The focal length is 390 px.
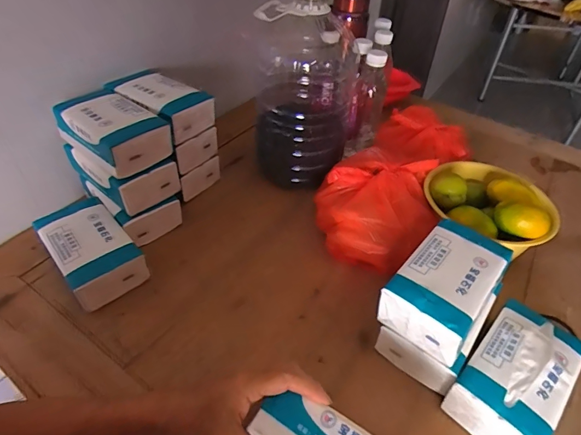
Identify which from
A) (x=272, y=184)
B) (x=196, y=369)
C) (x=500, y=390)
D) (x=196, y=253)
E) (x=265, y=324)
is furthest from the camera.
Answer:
(x=272, y=184)

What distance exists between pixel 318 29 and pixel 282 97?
13.6 centimetres

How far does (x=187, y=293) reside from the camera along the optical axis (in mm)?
546

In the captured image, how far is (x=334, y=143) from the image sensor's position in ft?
2.182

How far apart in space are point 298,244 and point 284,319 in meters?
0.135

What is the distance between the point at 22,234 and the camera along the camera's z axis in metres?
0.609

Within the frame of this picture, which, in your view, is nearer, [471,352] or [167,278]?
[471,352]

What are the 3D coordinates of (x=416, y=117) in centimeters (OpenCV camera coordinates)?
(25.4, -20.4, 77.8)

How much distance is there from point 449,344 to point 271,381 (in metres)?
0.178

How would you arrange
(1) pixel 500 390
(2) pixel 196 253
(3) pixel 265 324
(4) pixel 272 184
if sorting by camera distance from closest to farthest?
(1) pixel 500 390
(3) pixel 265 324
(2) pixel 196 253
(4) pixel 272 184

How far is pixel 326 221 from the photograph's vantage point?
58.4 cm

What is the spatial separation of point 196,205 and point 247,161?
0.460 feet

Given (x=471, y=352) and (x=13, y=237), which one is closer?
(x=471, y=352)

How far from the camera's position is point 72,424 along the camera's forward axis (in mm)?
343

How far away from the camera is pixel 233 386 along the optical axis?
1.163ft

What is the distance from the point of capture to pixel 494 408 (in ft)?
1.307

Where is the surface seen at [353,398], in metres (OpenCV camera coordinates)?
(0.070, 0.199, 0.451)

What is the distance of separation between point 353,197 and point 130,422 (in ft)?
1.207

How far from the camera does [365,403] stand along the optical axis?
1.466 feet

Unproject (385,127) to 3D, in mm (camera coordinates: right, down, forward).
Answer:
(192, -183, 778)

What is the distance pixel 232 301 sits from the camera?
0.541m

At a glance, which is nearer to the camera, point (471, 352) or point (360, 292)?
point (471, 352)

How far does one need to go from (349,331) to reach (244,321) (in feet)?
0.445
